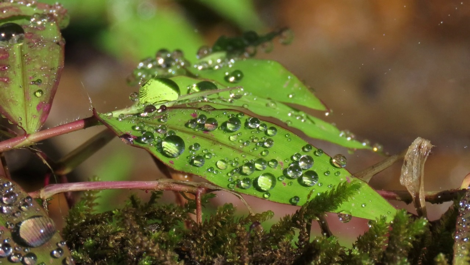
Let me know the length of the wet leaf seen at (245, 156). Answer in cm. Answer: Approx. 4.2 cm
open gripper how much for the wet leaf seen at (245, 156), in cm? Answer: Approx. 1.0 cm
The wet leaf seen at (245, 156) — depth, in cm? Answer: Approx. 5.5 cm
Distance of the shiny water bead seen at (35, 231) from the lens, in cm? Answer: Approx. 4.6 cm
